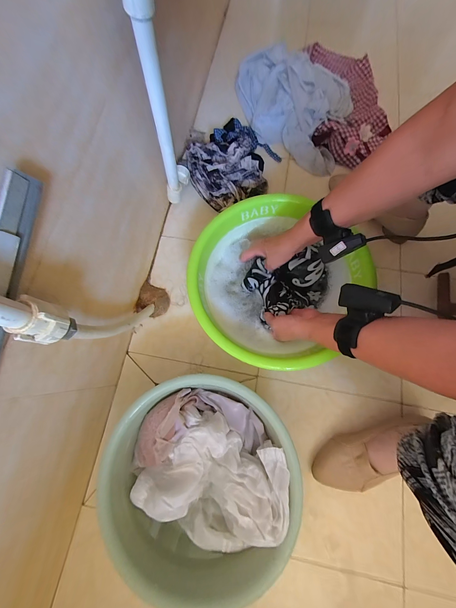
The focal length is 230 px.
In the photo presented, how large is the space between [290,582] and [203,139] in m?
1.041

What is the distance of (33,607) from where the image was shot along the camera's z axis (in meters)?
0.380

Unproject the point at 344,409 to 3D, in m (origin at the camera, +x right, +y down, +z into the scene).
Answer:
(0.243, 0.219, 0.488)

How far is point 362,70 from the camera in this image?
70.4cm

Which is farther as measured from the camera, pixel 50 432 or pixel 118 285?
pixel 118 285

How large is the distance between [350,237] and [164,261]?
0.414 m

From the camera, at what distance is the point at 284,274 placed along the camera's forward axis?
496mm

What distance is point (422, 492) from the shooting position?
24.0 cm

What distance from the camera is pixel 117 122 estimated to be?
398mm

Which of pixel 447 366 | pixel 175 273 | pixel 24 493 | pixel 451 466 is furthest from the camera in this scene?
pixel 175 273

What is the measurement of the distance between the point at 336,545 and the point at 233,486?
0.786 feet

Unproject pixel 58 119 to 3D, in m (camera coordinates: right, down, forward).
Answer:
(-0.203, -0.221, 0.280)

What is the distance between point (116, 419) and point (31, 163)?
47.3 cm

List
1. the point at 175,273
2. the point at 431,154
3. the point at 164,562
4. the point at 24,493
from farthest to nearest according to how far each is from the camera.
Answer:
the point at 175,273
the point at 164,562
the point at 24,493
the point at 431,154

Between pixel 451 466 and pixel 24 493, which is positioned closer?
pixel 451 466

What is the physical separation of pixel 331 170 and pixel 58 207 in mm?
652

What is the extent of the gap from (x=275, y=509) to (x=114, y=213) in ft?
1.795

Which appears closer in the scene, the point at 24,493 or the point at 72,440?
the point at 24,493

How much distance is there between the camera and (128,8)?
266 mm

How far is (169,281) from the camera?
1.873ft

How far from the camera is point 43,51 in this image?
0.261 meters

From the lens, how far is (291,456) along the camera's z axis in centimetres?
36.7

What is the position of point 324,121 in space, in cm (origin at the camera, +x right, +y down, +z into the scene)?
(25.7, -48.6, 62.5)
